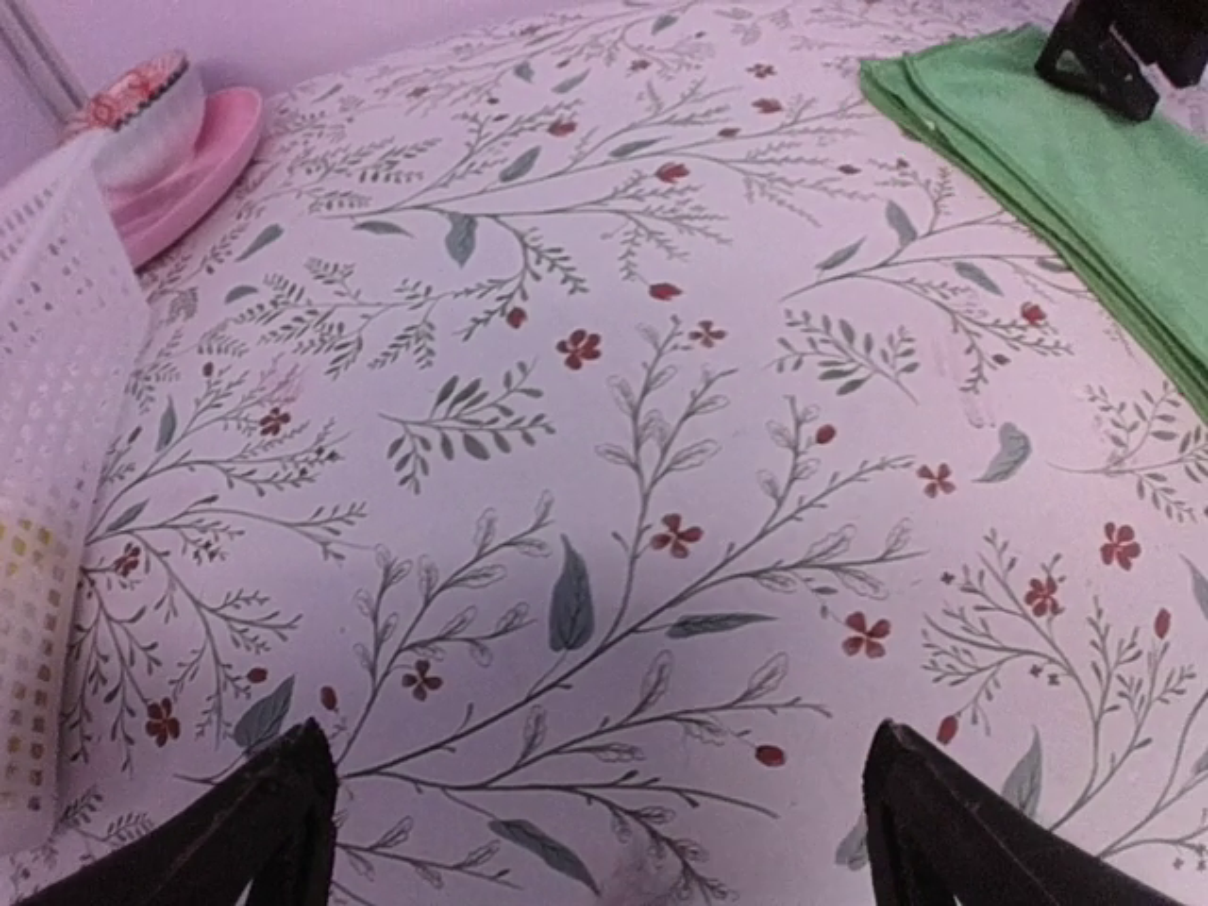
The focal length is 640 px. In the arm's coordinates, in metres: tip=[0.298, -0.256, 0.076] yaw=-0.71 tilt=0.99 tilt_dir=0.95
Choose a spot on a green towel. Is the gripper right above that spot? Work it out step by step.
Green towel: pixel (1076, 180)
Where the gripper would land: (639, 778)
Error right in the picture ≈ 0.211 m
Error up in the picture ≈ 0.213 m
Picture right, in the arm's axes = (cos(yaw), sin(yaw)) = (cos(-0.71), sin(-0.71)) = (0.758, -0.652)
Picture up, in the arm's axes = (-sin(yaw), cos(yaw)) = (0.652, 0.758)
Move = error right × picture right + error up × picture up = 0.211 × (0.758, -0.652) + 0.213 × (0.652, 0.758) = (0.299, 0.024) m
Target = tip + move = (0.298, -0.256) + (0.299, 0.024) = (0.597, -0.232) m
Distance to move = √(0.299² + 0.024²) = 0.300 m
Lined up (within 0.02 m)? 0.300 ≥ 0.02, so no
